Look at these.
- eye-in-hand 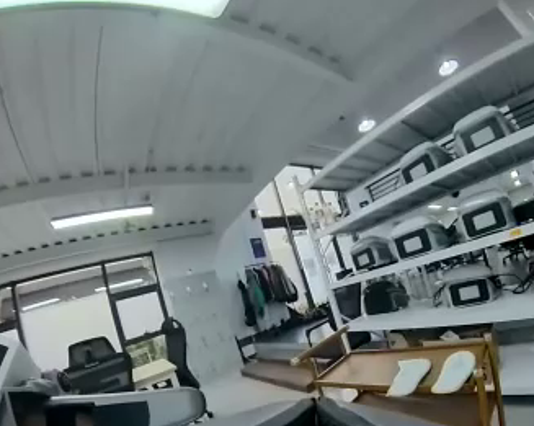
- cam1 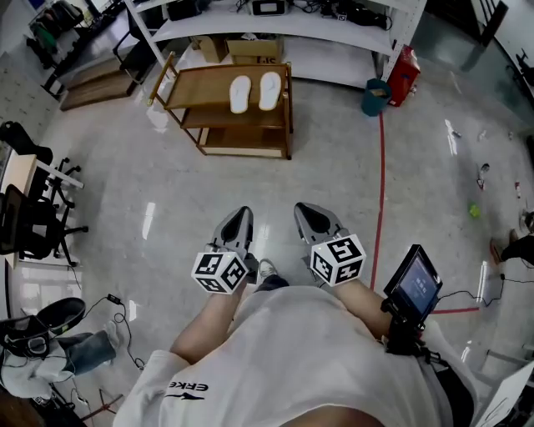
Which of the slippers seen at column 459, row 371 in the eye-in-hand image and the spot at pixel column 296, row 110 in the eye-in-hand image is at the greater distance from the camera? the spot at pixel column 296, row 110 in the eye-in-hand image
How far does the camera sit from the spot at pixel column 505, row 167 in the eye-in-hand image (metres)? 1.22 m
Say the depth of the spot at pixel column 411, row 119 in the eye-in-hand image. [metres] 1.40 m
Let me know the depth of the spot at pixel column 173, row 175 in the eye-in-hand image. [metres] 3.10 m
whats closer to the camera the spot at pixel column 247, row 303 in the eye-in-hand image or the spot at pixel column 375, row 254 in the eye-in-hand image the spot at pixel column 375, row 254 in the eye-in-hand image
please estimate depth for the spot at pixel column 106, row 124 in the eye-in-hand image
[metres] 2.13 m
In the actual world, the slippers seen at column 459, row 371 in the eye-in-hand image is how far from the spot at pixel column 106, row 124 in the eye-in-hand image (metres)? 2.86 m
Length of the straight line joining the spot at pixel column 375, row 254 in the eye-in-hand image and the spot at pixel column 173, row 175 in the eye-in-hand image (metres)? 2.50 m
